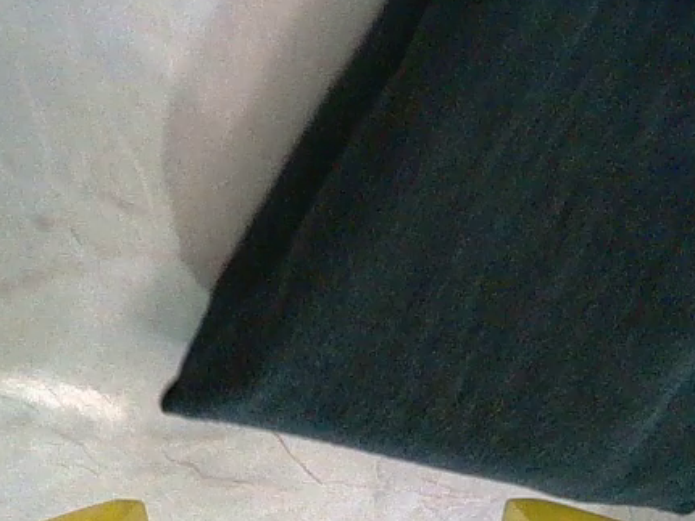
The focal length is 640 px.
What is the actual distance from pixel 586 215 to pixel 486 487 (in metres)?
0.098

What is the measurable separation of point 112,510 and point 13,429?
0.037 meters

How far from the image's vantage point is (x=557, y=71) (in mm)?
128

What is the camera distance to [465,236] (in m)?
0.134

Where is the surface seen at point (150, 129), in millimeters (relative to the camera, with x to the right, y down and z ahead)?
(-30, -20, 97)

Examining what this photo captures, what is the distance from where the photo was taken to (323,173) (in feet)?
0.380

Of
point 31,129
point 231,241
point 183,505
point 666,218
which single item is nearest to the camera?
point 31,129

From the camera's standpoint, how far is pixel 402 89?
4.46 inches

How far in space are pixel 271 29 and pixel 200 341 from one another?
56 millimetres

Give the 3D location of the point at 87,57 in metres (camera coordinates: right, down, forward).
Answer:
(-0.036, -0.028, 0.088)

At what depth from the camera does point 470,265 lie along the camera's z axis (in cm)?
13.8

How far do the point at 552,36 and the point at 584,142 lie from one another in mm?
28

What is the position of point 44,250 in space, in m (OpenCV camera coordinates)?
(-0.047, -0.001, 0.096)

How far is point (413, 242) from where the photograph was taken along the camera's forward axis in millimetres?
126

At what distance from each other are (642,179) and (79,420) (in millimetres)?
139

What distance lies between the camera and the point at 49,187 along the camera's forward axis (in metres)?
0.093

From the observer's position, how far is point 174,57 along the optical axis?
0.310 ft

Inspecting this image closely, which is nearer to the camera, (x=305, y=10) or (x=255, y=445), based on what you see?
(x=305, y=10)

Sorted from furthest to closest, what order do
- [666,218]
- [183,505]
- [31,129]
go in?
1. [666,218]
2. [183,505]
3. [31,129]

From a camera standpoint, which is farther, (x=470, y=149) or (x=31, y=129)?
(x=470, y=149)

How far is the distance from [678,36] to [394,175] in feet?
0.249

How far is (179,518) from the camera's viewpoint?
0.447 ft

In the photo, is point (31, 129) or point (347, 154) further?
point (347, 154)
